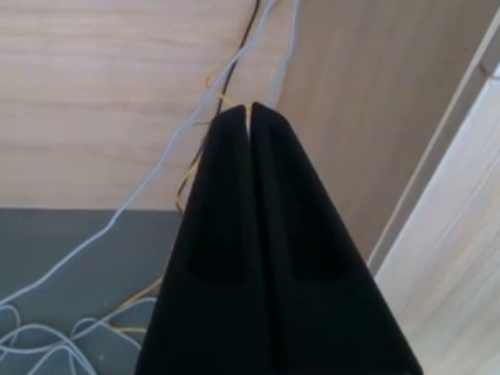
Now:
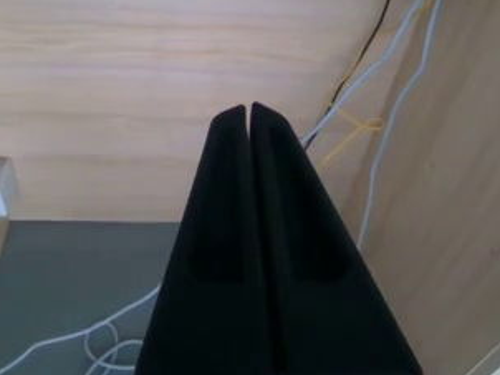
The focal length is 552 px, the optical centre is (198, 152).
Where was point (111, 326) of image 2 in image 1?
[13, 308]
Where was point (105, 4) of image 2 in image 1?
out of view
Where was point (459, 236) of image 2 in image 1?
hidden
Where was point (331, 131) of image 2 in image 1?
hidden
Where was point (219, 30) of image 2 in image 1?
[100, 15]
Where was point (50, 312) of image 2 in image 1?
out of view
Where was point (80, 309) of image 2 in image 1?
out of view
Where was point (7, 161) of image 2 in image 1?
out of view
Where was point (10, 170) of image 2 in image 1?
out of view
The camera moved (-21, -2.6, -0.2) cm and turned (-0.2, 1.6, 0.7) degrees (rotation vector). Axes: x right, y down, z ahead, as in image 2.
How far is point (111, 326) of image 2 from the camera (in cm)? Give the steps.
Same point in image 1: (13, 308)
Lens distortion: small
Without the rotation = (13, 308) rotated by (0.2, -1.6, -0.7) degrees = (-2, 310)
Disparity in x = -2 - 111 = -113 px
Pixels from centre = -2 - 198 = -200 px
Depth = (focal length * move right - pixels from centre * move ahead) / disparity = (552 * (-21) - (-200) * (-0.2)) / (-113) = (-11592 - 40) / (-113) = -11632 / (-113) = 102.9 cm
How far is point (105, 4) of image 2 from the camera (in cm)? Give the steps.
Same point in image 1: out of view, so can't triangulate
Estimated depth: about 80.7 cm
